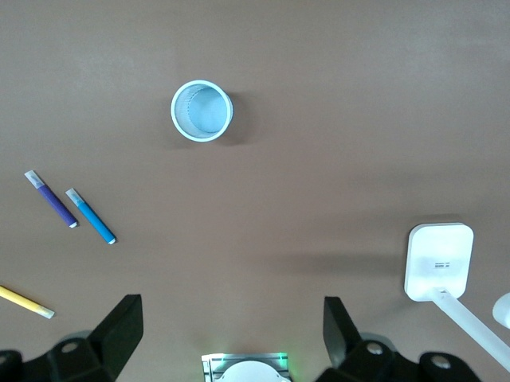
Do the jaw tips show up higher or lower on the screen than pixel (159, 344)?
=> Higher.
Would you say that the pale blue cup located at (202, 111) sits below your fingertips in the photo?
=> No.
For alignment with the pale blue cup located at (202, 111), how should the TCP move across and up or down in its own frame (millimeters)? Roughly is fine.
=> 81 mm left, then 159 mm up.
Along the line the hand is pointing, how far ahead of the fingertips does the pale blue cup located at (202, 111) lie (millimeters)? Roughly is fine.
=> Around 405 mm.
